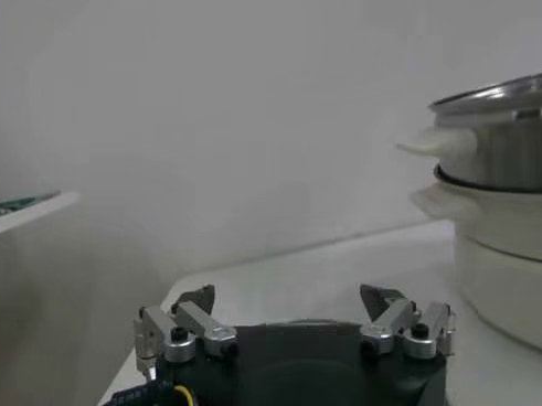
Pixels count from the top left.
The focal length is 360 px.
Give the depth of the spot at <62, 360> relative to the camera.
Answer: Approx. 30.1 inches
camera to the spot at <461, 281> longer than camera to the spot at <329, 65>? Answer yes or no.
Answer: No
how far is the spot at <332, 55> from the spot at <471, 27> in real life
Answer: Approx. 8.8 inches
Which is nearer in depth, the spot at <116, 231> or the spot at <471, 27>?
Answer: The spot at <471, 27>
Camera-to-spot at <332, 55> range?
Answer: Approx. 23.7 inches
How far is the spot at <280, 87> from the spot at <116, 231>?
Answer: Approx. 16.0 inches
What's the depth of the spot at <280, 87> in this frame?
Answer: Approx. 24.3 inches
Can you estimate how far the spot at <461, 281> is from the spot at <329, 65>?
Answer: Approx. 15.6 inches
